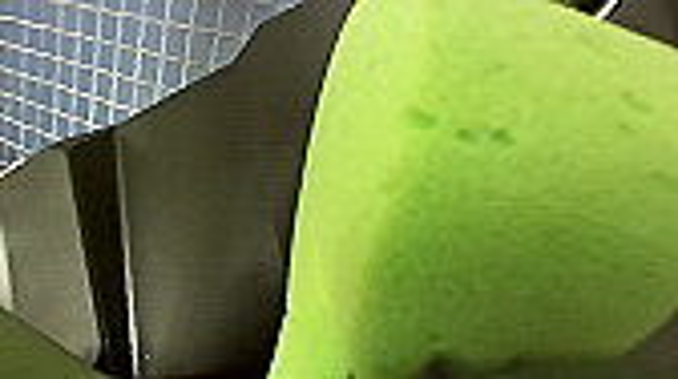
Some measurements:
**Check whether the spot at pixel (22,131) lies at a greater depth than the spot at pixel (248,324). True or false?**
True.

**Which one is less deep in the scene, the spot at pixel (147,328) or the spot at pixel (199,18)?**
spot at pixel (147,328)

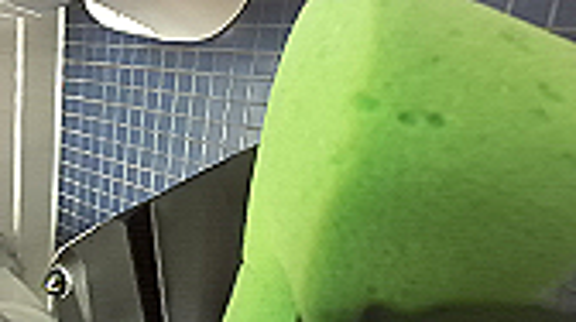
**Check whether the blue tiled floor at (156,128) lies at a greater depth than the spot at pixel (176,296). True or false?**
True.

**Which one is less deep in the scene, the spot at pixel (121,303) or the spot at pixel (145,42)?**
spot at pixel (121,303)

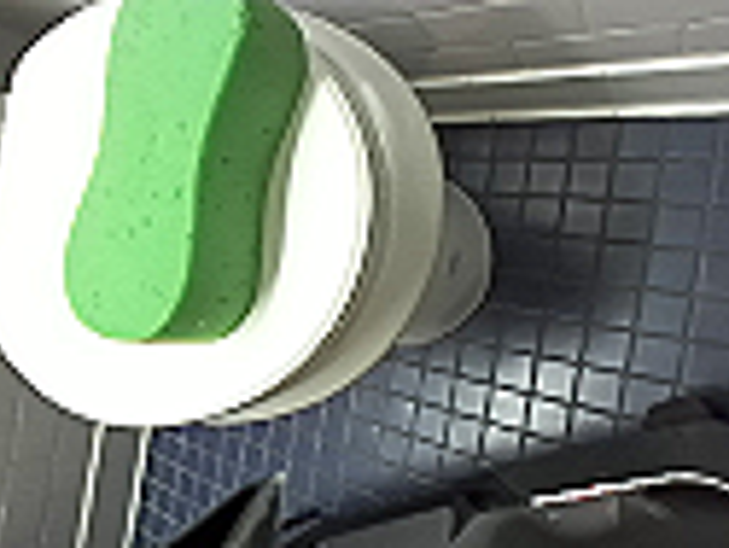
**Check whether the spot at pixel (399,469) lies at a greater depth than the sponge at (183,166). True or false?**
True.

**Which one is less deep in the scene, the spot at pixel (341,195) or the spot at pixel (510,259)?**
spot at pixel (341,195)

